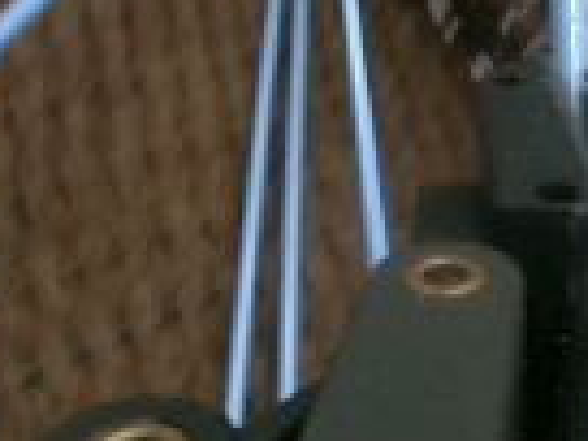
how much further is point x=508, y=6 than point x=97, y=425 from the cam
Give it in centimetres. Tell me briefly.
The camera's distance to point x=508, y=6 is greater than its distance to point x=97, y=425 by 21.2 cm.
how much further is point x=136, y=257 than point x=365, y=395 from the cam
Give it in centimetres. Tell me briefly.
The camera's distance to point x=136, y=257 is greater than its distance to point x=365, y=395 by 19.6 cm.
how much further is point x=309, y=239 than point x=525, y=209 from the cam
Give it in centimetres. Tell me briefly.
The camera's distance to point x=309, y=239 is greater than its distance to point x=525, y=209 by 18.8 cm.
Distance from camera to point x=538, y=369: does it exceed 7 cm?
Yes.
